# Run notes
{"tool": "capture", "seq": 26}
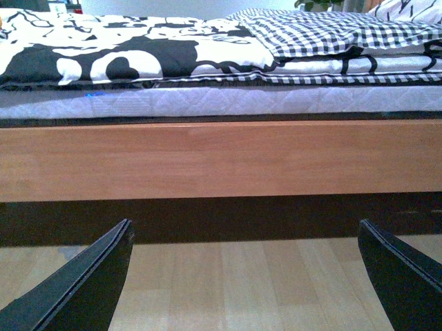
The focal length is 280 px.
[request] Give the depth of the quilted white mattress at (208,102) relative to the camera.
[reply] 51.4 cm
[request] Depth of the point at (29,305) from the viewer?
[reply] 6.1 cm
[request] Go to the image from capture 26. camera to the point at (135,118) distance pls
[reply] 51.0 cm
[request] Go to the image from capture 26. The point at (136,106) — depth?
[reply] 50.2 cm
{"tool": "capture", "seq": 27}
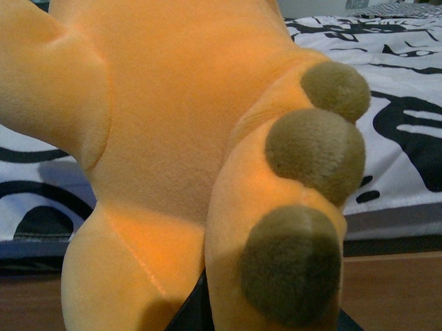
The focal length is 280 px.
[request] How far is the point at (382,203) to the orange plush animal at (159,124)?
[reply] 17.0 cm
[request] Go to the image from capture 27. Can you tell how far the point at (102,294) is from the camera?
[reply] 9.6 cm
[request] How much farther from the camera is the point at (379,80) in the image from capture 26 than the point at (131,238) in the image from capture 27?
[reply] 42.1 cm
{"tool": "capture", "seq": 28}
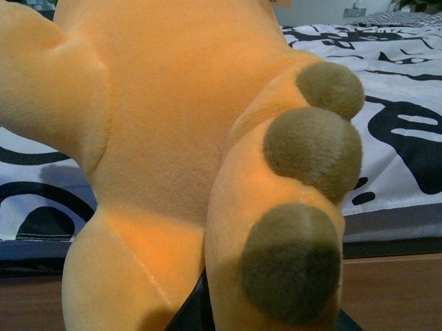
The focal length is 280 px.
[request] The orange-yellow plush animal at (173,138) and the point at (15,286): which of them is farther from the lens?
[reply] The point at (15,286)
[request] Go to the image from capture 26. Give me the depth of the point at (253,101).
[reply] 52.3 cm
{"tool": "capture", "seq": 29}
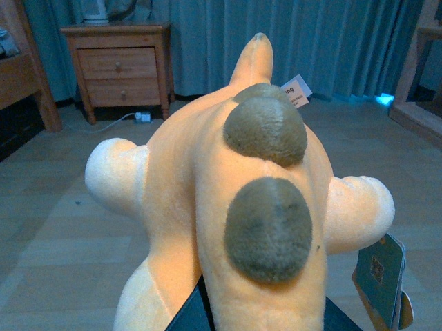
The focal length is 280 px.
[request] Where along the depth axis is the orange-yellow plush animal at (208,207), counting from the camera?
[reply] 6.8 cm
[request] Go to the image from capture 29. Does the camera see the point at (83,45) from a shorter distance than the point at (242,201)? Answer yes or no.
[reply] No
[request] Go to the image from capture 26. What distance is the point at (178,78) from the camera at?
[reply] 49.4 cm
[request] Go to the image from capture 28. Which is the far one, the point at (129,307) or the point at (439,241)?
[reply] The point at (439,241)
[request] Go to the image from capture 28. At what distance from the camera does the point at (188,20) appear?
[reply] 9.5 cm
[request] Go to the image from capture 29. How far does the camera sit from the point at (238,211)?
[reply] 6.3 cm
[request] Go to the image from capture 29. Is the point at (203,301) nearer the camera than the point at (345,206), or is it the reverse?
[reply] The point at (203,301)
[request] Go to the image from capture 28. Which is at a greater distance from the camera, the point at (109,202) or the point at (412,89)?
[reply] The point at (412,89)
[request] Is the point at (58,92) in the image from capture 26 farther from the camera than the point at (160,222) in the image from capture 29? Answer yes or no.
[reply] Yes
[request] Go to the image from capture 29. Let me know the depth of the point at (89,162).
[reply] 14.9 cm
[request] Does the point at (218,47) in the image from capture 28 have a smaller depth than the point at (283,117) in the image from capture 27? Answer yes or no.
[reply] No
